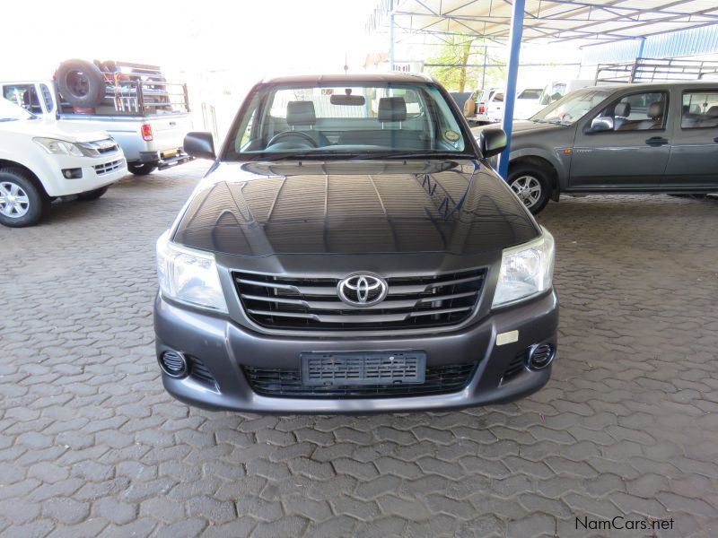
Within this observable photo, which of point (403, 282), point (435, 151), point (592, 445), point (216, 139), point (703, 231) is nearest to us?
point (403, 282)

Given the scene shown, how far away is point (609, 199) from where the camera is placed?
301 inches

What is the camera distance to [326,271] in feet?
5.95

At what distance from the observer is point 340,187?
2.44 metres

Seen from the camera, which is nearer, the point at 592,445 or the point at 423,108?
the point at 592,445

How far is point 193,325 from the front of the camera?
6.29ft

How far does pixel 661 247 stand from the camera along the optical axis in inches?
210

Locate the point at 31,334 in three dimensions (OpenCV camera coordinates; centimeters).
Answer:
(-226, 46, 335)

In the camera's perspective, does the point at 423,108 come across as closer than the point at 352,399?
No

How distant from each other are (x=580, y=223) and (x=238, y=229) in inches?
213

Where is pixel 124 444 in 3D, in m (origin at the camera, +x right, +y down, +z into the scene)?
(-1.12, 0.84, 2.32)

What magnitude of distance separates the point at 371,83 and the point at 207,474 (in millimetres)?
2611

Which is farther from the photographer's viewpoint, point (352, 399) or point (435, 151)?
point (435, 151)

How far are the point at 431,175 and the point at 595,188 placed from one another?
4.64 m

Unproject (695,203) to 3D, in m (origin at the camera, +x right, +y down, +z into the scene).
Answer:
(5.27, -1.04, 7.61)

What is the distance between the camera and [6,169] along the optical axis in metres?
5.79

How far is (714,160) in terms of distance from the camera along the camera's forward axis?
631cm

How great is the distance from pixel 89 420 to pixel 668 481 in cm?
276

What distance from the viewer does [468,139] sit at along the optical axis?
10.3 feet

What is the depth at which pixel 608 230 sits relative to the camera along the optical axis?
5.93m

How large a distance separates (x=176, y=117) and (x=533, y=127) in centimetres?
642

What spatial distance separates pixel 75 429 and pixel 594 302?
3.65 meters

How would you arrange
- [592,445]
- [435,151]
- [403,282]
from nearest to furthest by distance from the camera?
[403,282], [592,445], [435,151]
